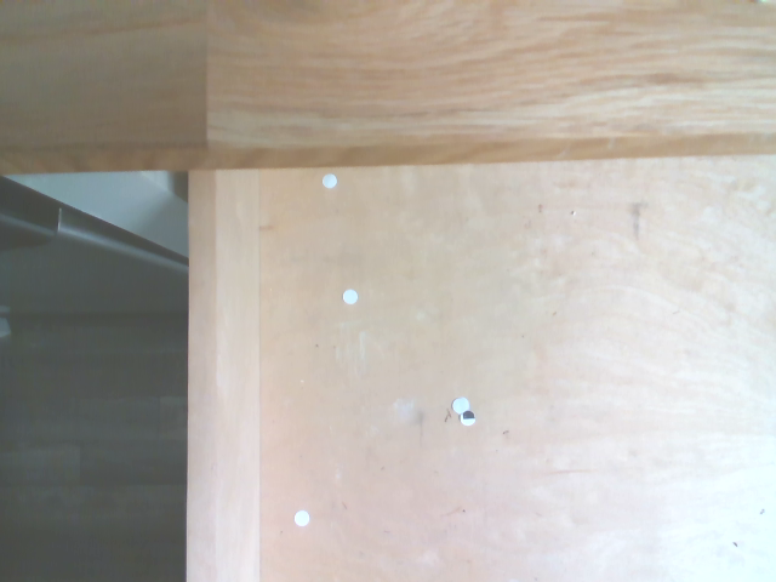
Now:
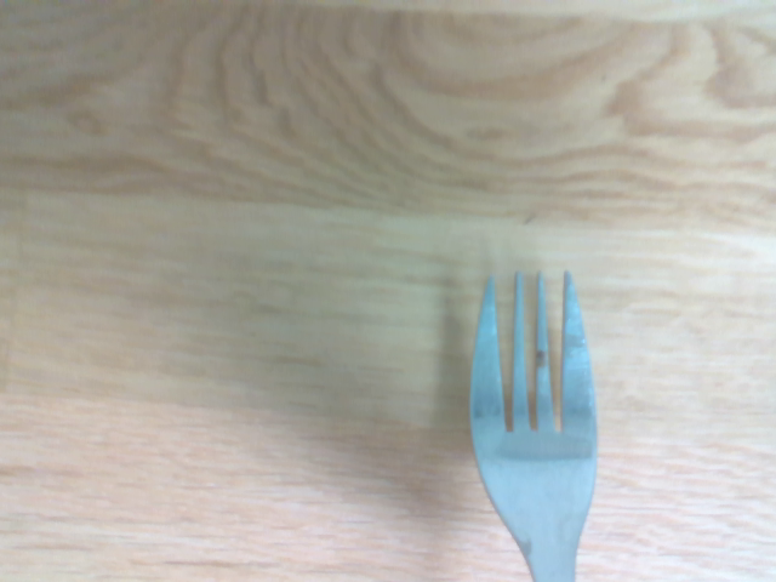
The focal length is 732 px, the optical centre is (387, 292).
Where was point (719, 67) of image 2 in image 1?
out of view
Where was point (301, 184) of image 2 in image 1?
out of view
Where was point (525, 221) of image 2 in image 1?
out of view
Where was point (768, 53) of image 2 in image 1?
out of view
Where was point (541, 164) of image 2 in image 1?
out of view
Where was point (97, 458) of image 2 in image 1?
out of view
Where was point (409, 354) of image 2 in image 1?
out of view
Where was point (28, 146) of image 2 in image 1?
out of view
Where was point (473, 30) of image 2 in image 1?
out of view
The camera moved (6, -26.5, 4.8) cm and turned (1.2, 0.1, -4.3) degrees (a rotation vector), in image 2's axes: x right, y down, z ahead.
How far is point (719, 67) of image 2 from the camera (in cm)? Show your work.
Match in image 1: out of view, so can't triangulate
Depth by eye ≈ 18.1 cm
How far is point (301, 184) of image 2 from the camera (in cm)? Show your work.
Match in image 1: out of view, so can't triangulate
Depth by eye ≈ 18.0 cm
